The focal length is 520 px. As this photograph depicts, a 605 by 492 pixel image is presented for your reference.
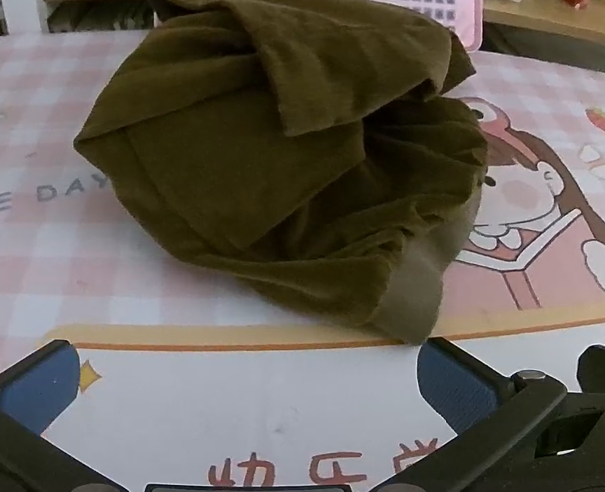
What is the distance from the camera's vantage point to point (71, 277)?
253 mm

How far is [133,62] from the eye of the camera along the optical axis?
251 millimetres

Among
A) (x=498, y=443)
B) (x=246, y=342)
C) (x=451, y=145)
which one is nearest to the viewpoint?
(x=498, y=443)

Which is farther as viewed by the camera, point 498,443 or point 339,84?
point 339,84

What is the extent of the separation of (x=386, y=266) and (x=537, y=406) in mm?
154

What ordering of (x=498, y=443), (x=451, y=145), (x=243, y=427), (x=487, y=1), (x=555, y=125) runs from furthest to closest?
(x=487, y=1) > (x=555, y=125) > (x=451, y=145) > (x=243, y=427) > (x=498, y=443)

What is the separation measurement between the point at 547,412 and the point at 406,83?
0.646 feet

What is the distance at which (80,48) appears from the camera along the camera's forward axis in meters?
0.42

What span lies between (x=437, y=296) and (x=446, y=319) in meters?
0.02

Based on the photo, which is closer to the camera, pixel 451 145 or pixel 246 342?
pixel 246 342

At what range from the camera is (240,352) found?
23.5 cm

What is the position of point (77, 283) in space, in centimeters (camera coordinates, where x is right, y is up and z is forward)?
(-11.4, -2.0, 25.1)

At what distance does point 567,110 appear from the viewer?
425 millimetres

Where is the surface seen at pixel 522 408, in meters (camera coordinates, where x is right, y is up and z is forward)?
(0.039, -0.029, 0.084)

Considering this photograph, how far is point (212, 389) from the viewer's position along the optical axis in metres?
0.22

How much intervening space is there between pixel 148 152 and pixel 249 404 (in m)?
0.13

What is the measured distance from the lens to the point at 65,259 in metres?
0.26

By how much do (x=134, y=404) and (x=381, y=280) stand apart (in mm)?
121

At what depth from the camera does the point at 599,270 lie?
0.29m

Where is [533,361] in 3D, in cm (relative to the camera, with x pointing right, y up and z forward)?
(11.8, -5.9, 24.4)

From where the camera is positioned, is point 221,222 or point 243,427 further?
point 221,222

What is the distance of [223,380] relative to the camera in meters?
0.23

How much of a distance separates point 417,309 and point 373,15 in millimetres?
151
